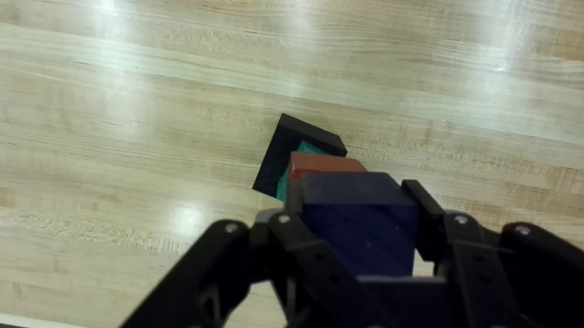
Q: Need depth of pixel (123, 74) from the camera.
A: 35.1cm
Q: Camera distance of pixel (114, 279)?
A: 42.2cm
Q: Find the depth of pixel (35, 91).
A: 36.1cm
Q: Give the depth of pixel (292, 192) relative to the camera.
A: 14.6cm
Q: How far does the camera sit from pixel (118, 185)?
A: 38.6cm
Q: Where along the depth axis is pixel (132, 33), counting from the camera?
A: 33.9cm
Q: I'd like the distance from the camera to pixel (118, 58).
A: 34.6cm
